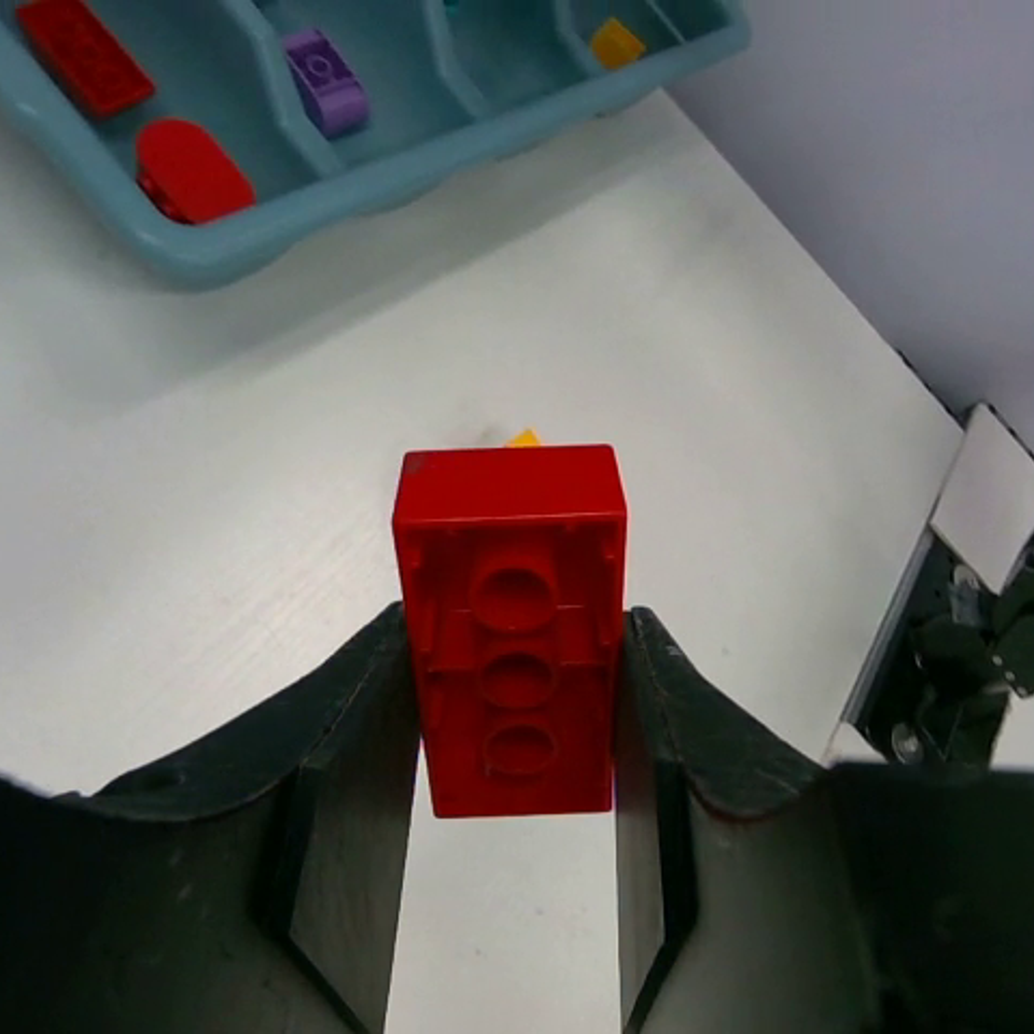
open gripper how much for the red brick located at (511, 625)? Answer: around 3.0 cm
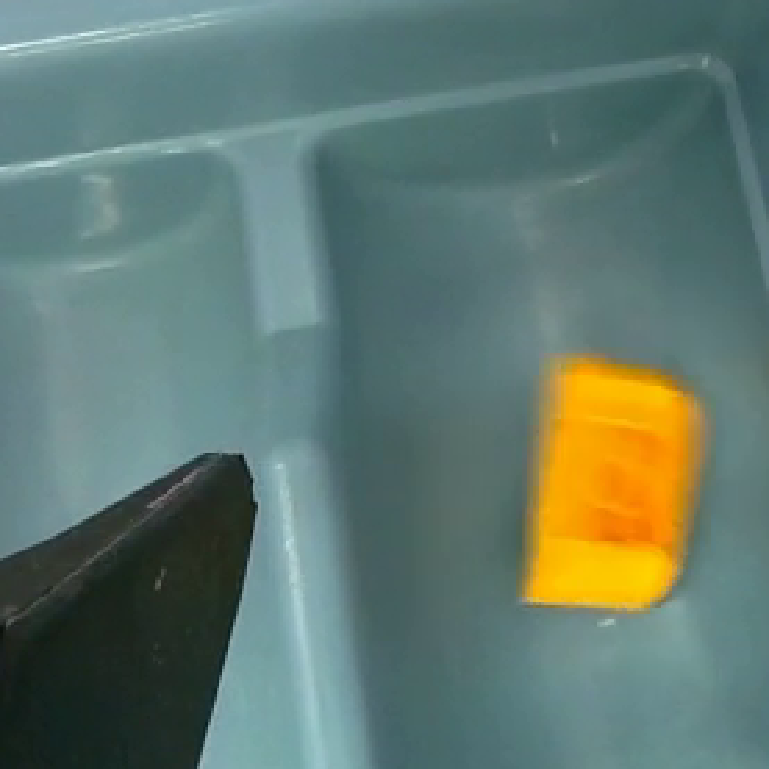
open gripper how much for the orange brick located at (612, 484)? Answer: around 4.2 cm
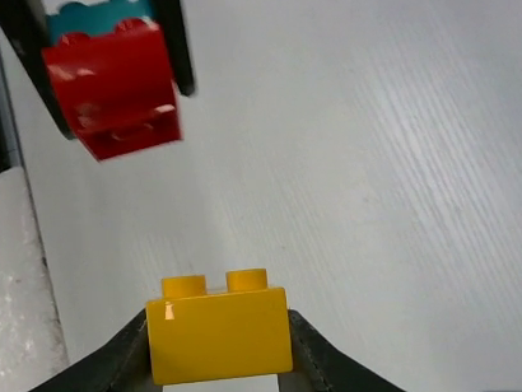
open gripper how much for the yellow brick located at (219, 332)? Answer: around 1.9 cm
